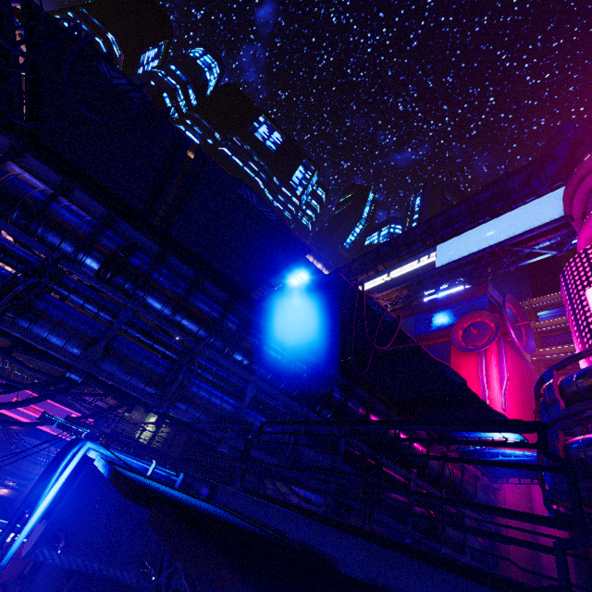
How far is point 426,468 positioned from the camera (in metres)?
15.6

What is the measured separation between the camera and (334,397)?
1347 centimetres

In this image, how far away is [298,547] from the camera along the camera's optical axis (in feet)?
11.1

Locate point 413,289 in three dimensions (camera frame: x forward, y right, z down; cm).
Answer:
(3650, 1454, -74)

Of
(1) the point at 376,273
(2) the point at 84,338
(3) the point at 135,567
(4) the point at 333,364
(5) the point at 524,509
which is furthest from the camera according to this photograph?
(1) the point at 376,273

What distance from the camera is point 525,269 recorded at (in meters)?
62.0

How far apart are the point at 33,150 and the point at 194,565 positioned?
39.9 ft

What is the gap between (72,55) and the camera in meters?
6.02

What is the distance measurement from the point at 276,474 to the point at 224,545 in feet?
38.0

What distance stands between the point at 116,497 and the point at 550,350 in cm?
5082

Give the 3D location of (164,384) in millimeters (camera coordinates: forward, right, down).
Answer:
(9523, -4241, 2842)

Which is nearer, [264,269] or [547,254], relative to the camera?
[264,269]

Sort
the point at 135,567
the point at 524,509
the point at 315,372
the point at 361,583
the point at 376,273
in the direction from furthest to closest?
the point at 376,273, the point at 524,509, the point at 135,567, the point at 315,372, the point at 361,583

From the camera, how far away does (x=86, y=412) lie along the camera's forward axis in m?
32.0

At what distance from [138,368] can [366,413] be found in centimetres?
1031

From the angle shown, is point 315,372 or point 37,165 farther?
point 315,372

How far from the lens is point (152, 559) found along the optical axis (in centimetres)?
1653

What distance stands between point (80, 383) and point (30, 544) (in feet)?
42.3

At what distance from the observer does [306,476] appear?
443 inches

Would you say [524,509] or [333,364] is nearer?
[333,364]

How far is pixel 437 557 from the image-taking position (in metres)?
2.57

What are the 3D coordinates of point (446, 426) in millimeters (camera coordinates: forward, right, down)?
(3146, 1598, 1391)

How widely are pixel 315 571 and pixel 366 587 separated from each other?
589 millimetres
